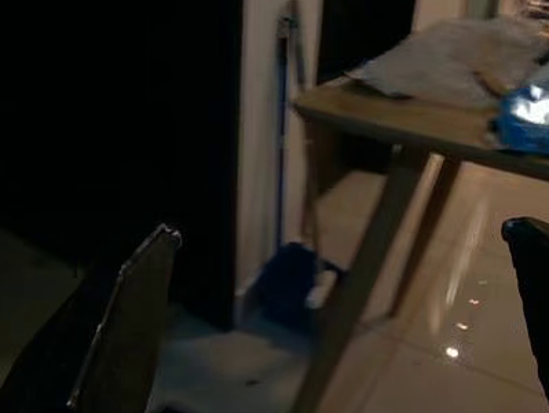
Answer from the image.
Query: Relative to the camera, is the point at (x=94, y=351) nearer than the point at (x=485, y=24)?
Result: yes
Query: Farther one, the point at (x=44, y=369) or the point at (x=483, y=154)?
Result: the point at (x=483, y=154)
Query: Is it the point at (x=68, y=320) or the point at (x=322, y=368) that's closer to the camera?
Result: the point at (x=68, y=320)
